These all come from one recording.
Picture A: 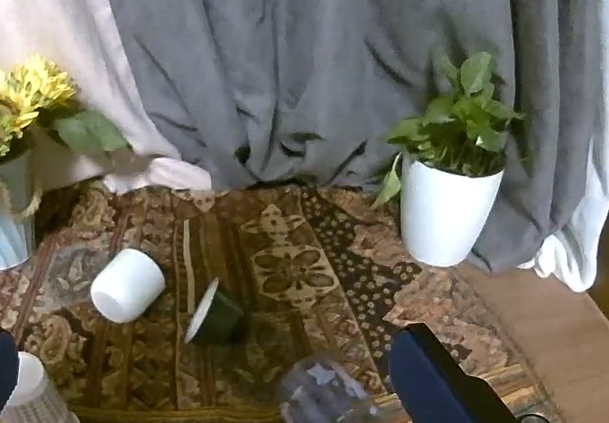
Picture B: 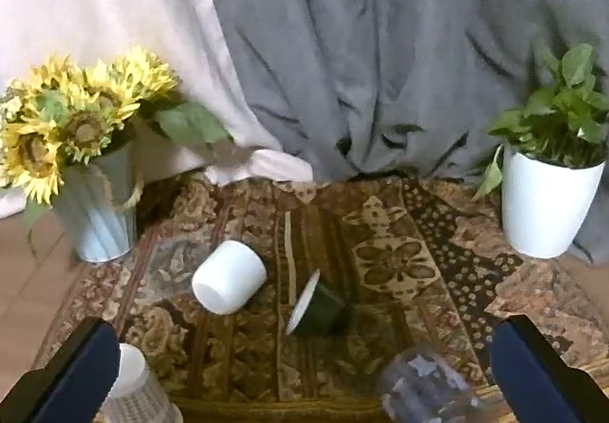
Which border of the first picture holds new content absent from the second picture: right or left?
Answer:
Right.
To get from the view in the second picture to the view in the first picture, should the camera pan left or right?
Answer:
Right.
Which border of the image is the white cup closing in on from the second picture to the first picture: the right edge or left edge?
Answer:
Left edge.
